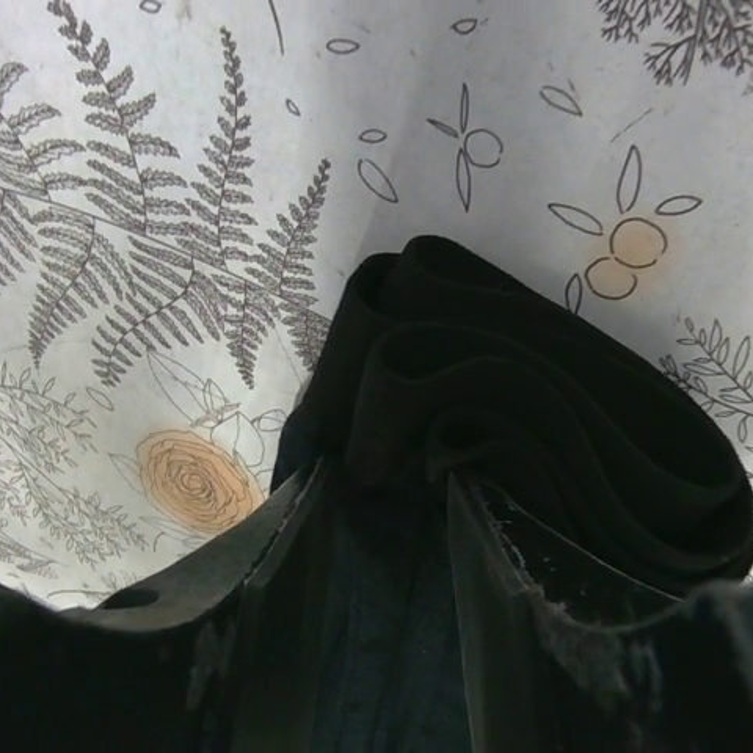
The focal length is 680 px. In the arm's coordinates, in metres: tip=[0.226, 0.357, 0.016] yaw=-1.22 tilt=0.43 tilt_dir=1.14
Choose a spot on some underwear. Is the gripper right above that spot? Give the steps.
Underwear: pixel (554, 392)
Spot straight below the gripper: (390, 467)
Offset right in the picture ≈ 0.033 m
Offset up in the picture ≈ 0.029 m
Picture right, in the arm's axes = (cos(yaw), sin(yaw)) = (cos(-1.22), sin(-1.22)) = (0.344, -0.939)
Picture up, in the arm's axes = (-sin(yaw), cos(yaw)) = (0.939, 0.344)
Move = offset right × picture right + offset up × picture up = 0.033 × (0.344, -0.939) + 0.029 × (0.939, 0.344) = (0.039, -0.021) m
Goal = tip + move = (0.226, 0.357) + (0.039, -0.021) = (0.265, 0.336) m
Distance to move = √(0.039² + (-0.021)²) = 0.044 m
Lined up (within 0.02 m)? 0.044 ≥ 0.02, so no
